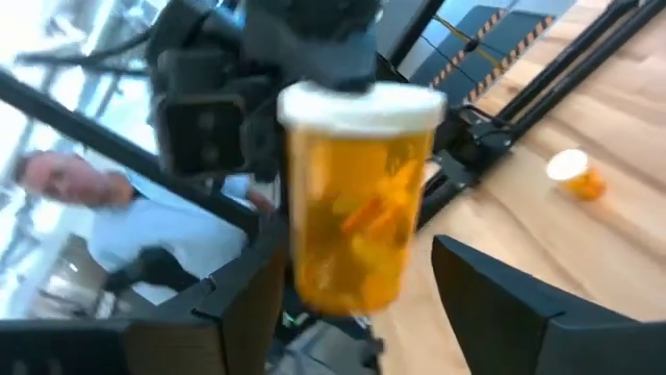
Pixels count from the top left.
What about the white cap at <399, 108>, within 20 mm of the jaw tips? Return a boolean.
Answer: False
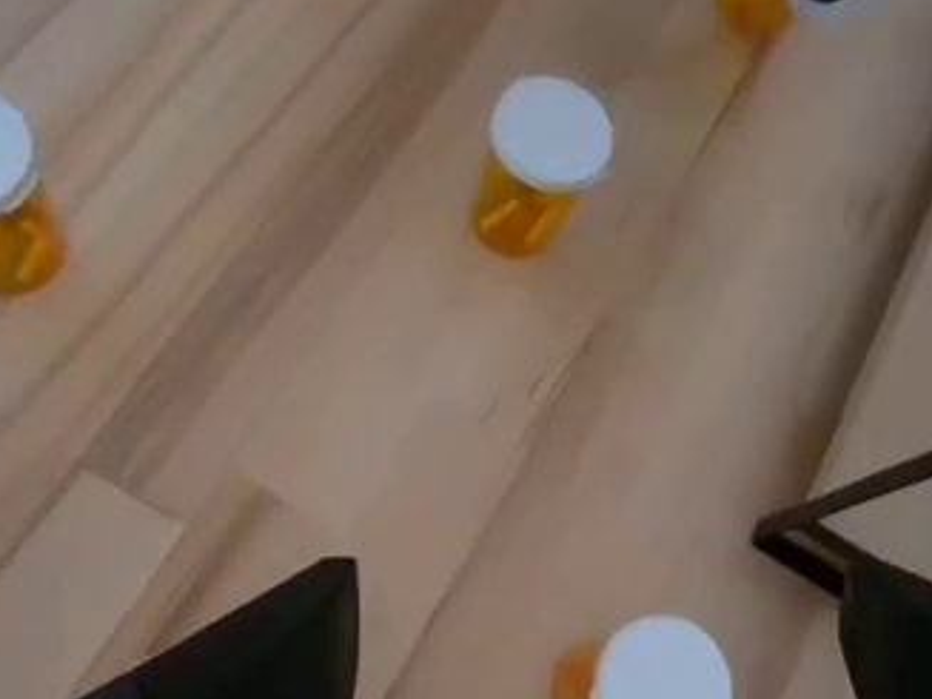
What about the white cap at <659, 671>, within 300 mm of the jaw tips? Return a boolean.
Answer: True
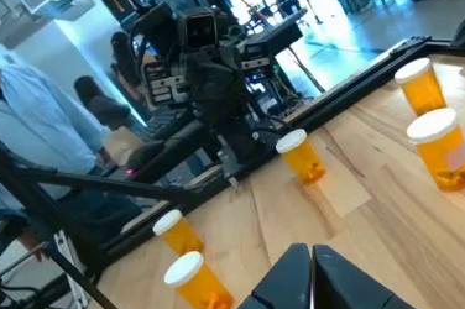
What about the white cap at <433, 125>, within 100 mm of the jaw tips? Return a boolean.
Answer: False
